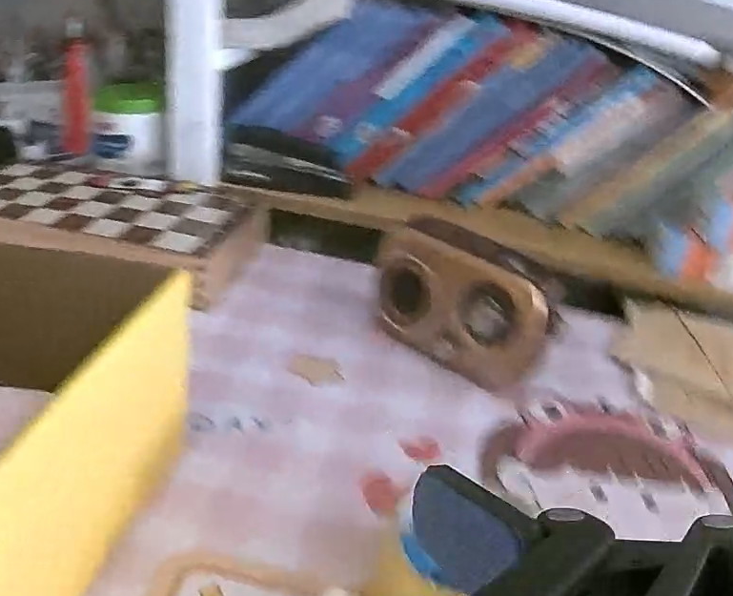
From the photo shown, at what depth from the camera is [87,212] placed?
0.558 m

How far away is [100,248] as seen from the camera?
519mm

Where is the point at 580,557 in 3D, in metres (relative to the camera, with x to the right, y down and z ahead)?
(0.028, 0.031, 0.082)

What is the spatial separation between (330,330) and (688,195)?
15.12 inches

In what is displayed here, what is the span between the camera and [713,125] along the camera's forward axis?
0.613 meters

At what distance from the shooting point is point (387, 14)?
63.4 cm

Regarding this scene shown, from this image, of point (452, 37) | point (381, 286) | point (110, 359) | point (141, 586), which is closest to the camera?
point (110, 359)

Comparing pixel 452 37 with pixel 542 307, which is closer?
pixel 542 307

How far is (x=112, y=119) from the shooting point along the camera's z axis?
69.5cm

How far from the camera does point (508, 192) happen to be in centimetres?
68.7

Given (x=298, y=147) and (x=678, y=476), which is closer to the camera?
(x=678, y=476)

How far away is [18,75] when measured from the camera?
772 mm

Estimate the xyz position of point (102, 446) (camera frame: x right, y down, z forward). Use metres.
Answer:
(-0.109, 0.063, 0.281)

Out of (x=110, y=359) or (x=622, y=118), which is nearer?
(x=110, y=359)

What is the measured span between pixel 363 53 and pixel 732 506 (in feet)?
1.633

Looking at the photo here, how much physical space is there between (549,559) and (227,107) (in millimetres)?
642

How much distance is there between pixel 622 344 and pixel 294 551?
1.163 ft

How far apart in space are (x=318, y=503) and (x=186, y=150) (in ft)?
1.265

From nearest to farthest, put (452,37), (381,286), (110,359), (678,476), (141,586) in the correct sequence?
(110,359) → (141,586) → (678,476) → (381,286) → (452,37)

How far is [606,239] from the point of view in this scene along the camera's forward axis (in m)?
0.680

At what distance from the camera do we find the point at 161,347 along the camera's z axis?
326 millimetres

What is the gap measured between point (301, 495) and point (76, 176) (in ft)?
1.351

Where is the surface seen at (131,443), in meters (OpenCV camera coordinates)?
(-0.108, 0.068, 0.314)
